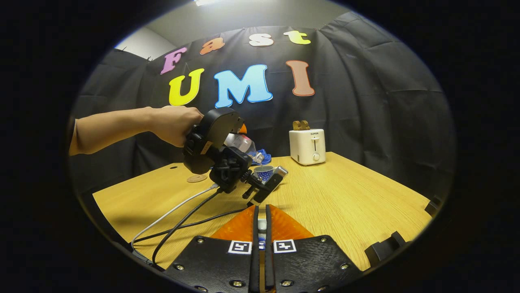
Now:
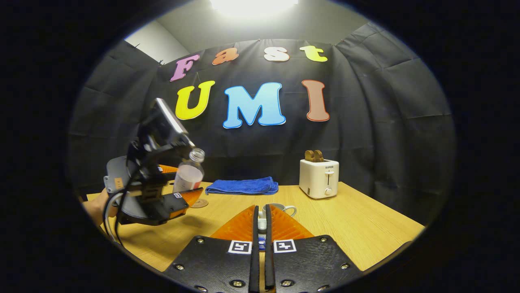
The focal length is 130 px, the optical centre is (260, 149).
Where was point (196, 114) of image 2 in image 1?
[189, 99]
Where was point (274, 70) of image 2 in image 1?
[259, 54]
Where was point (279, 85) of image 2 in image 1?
[265, 66]
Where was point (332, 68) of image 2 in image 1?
[316, 49]
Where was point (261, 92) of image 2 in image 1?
[248, 74]
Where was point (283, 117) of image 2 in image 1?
[270, 94]
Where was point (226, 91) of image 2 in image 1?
[215, 76]
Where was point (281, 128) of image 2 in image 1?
[269, 103]
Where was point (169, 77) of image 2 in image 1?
[159, 70]
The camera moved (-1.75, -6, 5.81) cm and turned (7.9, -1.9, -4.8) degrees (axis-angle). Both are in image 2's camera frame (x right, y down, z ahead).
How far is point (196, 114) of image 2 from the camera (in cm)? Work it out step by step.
In image 1: (189, 99)
Lens distortion: too large to triangulate
Depth by eye ≈ 69.3 cm
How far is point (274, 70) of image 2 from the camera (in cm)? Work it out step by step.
In image 1: (259, 54)
Lens distortion: too large to triangulate
Depth by eye ≈ 69.3 cm
